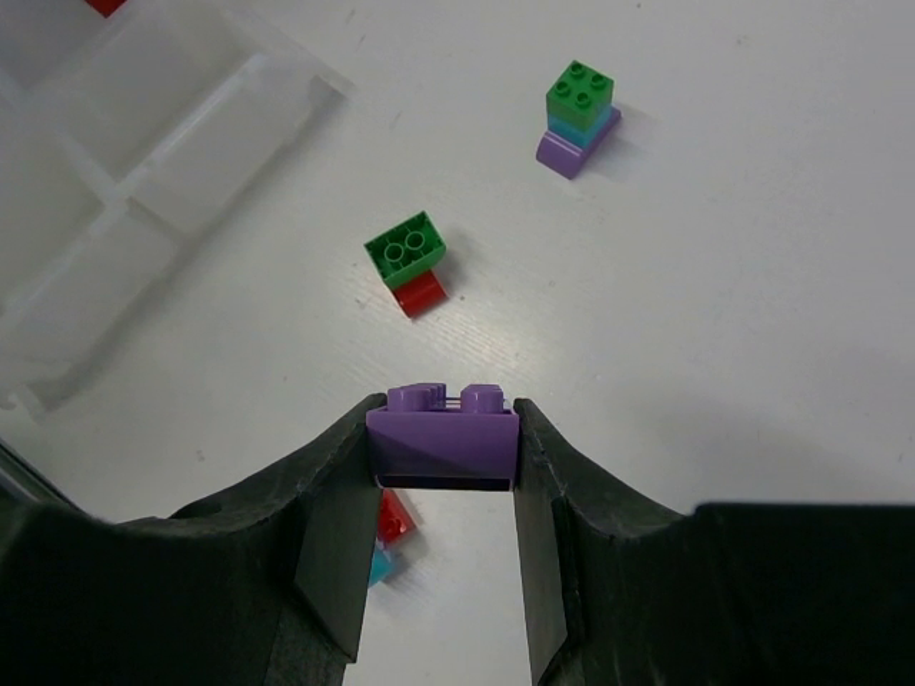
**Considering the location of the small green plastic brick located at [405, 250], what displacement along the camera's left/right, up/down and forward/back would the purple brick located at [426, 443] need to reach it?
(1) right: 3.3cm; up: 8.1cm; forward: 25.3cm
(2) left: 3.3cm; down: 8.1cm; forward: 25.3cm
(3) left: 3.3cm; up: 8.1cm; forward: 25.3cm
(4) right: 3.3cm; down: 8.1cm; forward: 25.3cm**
(3)

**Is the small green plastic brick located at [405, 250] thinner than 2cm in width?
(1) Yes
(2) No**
(2)

